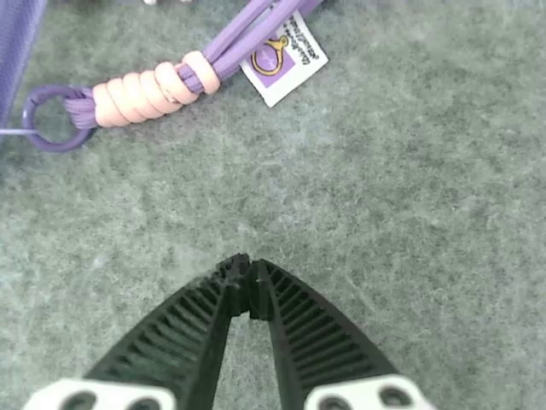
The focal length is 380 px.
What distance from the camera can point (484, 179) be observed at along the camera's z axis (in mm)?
145

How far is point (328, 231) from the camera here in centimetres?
14.1

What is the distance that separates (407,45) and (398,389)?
0.419 feet

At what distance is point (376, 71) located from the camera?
150mm

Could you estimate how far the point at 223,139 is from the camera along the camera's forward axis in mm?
145

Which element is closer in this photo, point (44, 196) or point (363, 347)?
point (363, 347)

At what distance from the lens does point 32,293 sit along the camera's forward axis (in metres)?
0.136

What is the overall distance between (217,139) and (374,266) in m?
0.075

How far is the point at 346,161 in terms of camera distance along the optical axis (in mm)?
145

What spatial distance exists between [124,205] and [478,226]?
0.130 metres

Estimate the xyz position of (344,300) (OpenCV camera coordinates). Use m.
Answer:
(0.023, 0.034, 0.138)

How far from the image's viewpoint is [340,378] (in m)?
0.083

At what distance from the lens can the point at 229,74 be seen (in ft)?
0.466

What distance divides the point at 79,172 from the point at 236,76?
68mm

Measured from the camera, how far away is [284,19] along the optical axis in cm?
14.0

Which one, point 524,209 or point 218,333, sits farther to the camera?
point 524,209

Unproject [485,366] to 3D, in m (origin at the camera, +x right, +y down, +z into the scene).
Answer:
(0.072, 0.056, 0.136)

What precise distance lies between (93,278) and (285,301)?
0.073m

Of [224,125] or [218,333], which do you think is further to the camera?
[224,125]

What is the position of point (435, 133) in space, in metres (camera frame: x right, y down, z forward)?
(0.059, -0.027, 0.147)

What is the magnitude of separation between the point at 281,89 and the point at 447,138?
66 millimetres
